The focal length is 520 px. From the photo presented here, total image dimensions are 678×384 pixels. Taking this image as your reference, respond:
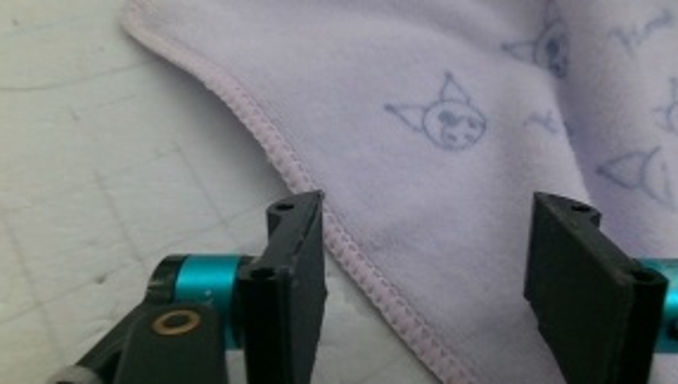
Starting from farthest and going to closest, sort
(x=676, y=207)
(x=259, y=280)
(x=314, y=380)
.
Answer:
(x=676, y=207) > (x=314, y=380) > (x=259, y=280)

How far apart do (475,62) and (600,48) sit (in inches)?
1.50

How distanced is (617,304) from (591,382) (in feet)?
0.046

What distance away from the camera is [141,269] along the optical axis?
113 millimetres

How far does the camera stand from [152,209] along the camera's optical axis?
4.81 inches

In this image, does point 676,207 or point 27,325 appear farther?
point 676,207

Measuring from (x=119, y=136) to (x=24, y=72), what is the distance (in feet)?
0.109

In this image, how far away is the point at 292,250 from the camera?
0.077 m

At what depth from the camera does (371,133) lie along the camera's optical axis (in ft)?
0.421

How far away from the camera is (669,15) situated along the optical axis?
7.25 inches

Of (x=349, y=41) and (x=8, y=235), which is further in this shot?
(x=349, y=41)

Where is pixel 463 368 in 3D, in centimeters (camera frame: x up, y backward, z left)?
(-3.2, -9.0, -2.2)

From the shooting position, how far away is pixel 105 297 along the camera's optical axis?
0.109m

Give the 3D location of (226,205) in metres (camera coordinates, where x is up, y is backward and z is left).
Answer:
(-0.003, -0.125, 0.027)

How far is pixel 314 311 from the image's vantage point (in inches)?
3.30

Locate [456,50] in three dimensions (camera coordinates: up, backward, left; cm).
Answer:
(4.4, -16.0, -3.7)

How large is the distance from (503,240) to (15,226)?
10.7cm

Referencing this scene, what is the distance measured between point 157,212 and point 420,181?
0.202 ft

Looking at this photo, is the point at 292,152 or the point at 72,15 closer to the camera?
the point at 292,152

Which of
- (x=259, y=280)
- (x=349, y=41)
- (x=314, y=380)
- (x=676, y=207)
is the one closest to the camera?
(x=259, y=280)

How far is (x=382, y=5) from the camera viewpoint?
0.165 meters

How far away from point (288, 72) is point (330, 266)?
6.0 centimetres

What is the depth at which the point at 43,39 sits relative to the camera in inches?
5.85
